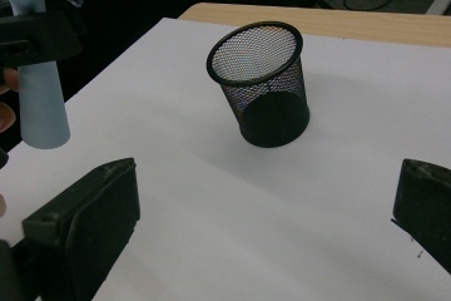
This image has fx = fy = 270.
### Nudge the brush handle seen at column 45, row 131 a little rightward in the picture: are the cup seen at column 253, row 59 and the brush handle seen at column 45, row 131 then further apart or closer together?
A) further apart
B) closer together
B) closer together

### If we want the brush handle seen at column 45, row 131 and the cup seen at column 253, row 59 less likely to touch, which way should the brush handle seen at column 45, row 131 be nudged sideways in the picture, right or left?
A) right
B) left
B) left

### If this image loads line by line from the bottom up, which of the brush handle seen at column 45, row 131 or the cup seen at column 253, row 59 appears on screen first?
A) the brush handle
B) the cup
A) the brush handle

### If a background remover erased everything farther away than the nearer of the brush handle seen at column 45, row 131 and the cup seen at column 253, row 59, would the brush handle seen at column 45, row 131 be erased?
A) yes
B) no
B) no

